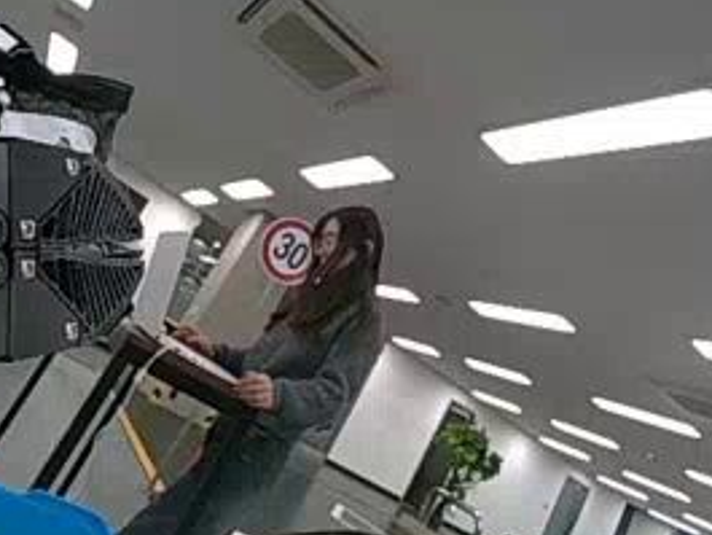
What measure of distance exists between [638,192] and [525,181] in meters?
0.657

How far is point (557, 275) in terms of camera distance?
174.72 inches

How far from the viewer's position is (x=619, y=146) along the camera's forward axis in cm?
274.1

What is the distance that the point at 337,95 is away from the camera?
12.224ft

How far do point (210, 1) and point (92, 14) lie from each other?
1.531 metres

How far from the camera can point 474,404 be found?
7.622 m

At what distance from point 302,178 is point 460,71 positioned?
8.799 feet

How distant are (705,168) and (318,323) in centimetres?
205.7

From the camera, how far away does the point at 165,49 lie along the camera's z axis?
433.3 centimetres

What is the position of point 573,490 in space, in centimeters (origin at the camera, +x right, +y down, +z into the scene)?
(263.9, 271.6, 733.6)

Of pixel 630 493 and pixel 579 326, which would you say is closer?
pixel 579 326

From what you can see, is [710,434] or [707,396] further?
[710,434]

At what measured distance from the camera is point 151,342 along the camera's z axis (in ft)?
4.083

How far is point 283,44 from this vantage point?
348.6 cm

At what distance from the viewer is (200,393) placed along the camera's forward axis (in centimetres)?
127.8

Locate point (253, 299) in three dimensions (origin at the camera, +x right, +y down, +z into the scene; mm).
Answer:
(-1019, 316, 5759)

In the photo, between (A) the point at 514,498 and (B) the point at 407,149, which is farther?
(A) the point at 514,498

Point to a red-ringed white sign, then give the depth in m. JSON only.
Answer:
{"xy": [286, 251], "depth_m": 4.011}
